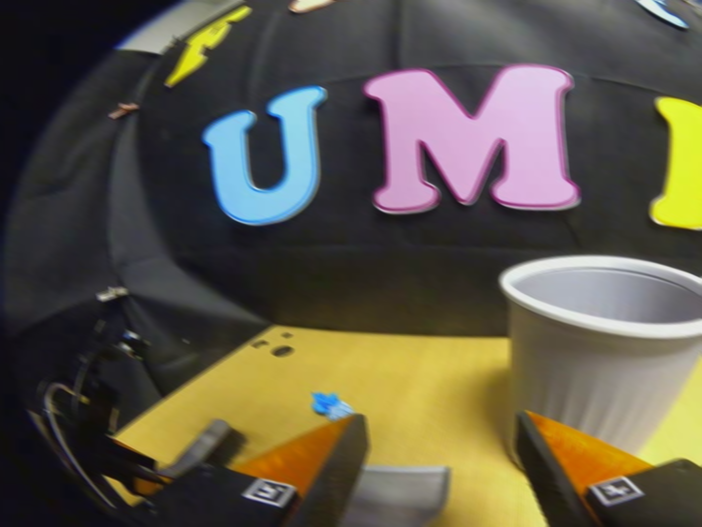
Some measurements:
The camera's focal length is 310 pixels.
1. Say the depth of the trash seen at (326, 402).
43 centimeters
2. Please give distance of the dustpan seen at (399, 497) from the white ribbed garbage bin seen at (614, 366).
27 centimeters
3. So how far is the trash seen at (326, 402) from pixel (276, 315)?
38 centimeters
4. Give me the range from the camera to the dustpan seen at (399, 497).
23 centimeters
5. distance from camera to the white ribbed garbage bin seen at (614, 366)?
12 centimeters
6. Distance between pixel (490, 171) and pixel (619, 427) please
43 centimeters
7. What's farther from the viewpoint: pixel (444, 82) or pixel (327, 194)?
pixel (327, 194)
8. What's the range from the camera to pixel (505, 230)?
45 centimeters
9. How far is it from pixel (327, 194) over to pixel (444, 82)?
31 centimeters
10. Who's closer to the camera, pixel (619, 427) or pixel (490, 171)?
pixel (619, 427)
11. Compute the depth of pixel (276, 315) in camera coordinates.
76 centimeters
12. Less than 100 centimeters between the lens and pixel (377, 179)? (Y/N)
Y
